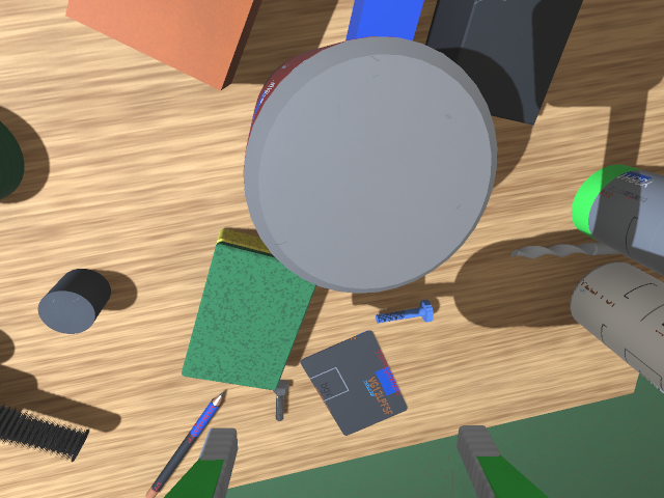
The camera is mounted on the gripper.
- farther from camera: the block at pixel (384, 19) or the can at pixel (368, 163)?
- The block
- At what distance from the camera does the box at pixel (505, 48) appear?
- 16.4 centimetres
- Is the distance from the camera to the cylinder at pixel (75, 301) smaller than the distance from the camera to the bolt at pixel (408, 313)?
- Yes
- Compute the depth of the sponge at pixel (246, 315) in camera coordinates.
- 22.1 centimetres
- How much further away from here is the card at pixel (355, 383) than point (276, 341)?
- 5.5 centimetres
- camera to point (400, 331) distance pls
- 27.4 centimetres
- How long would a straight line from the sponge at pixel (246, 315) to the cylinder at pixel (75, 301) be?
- 8.6 centimetres
